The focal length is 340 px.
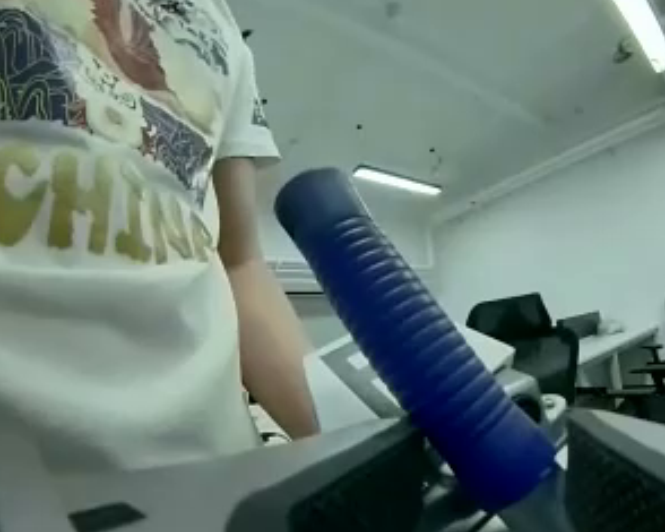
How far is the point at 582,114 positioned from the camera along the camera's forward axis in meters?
3.28

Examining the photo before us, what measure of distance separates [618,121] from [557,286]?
2337 mm

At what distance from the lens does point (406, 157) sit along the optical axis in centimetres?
487.0

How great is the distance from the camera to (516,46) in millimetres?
2720

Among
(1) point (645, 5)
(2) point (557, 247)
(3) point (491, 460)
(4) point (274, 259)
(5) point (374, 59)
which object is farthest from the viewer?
(4) point (274, 259)

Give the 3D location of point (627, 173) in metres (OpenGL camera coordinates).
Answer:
(3.349, 1.124, -2.860)

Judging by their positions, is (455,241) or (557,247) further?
(455,241)

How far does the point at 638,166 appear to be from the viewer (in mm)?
2724

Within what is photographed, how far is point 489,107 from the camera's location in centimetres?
360.4

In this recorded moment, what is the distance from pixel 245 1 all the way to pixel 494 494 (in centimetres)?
356.1

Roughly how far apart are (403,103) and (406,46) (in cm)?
85.7

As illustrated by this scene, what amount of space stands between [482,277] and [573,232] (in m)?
1.72

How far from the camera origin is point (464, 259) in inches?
211.73

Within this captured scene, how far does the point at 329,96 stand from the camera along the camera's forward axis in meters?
3.76

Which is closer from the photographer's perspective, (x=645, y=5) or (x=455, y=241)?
(x=645, y=5)

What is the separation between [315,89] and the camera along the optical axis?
144.61 inches

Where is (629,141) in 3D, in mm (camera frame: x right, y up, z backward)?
(3372, 1533, -2797)

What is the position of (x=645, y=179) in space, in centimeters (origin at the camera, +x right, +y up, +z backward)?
(345.1, 100.7, -266.3)

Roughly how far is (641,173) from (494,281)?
2.71 metres

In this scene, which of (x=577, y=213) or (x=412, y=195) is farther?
(x=412, y=195)

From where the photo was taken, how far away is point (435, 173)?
524.4 cm

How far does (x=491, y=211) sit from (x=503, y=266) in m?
0.90

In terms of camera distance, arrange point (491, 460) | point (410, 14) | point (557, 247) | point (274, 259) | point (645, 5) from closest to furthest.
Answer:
point (491, 460) < point (645, 5) < point (410, 14) < point (557, 247) < point (274, 259)
